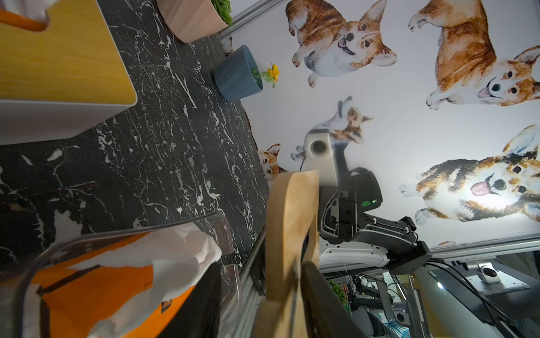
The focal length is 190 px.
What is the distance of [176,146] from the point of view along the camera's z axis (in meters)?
0.36

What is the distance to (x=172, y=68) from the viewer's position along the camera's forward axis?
0.41m

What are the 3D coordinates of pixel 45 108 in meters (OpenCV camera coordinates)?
(-0.146, -0.036, 0.125)

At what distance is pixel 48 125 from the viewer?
153mm

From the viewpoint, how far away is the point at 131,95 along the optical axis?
182 millimetres

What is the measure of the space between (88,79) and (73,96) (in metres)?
0.02

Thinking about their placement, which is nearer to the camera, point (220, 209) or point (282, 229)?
point (282, 229)

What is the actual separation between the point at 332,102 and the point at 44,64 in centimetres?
73.1

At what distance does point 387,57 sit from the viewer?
634 mm

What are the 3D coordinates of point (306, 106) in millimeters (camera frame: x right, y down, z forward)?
(170, -215, 745)

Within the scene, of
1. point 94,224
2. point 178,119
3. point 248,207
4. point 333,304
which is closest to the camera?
point 333,304

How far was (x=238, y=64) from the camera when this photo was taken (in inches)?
21.35

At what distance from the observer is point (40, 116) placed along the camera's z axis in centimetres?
13.3

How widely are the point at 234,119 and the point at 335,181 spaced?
1.467 feet

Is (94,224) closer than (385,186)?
Yes

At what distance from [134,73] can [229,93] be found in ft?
1.03

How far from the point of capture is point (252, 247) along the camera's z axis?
20.35 inches
